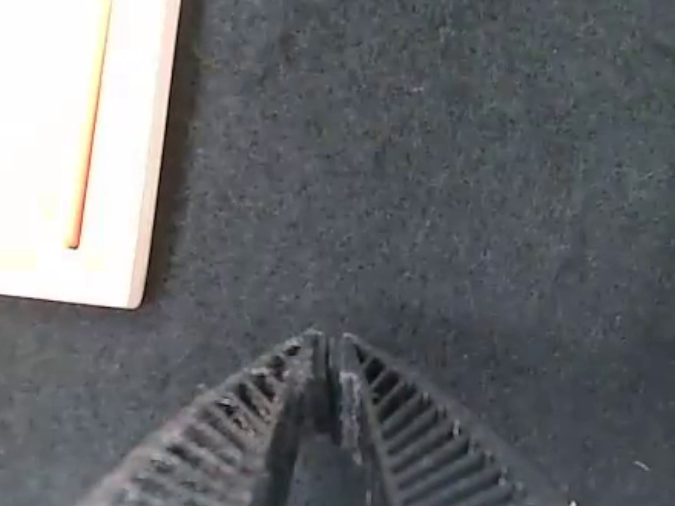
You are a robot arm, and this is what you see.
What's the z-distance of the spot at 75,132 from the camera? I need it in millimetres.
Depth: 144 millimetres.

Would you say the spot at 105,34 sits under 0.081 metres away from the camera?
No.

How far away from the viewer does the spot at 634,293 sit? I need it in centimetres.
Looks like 14.2 centimetres.

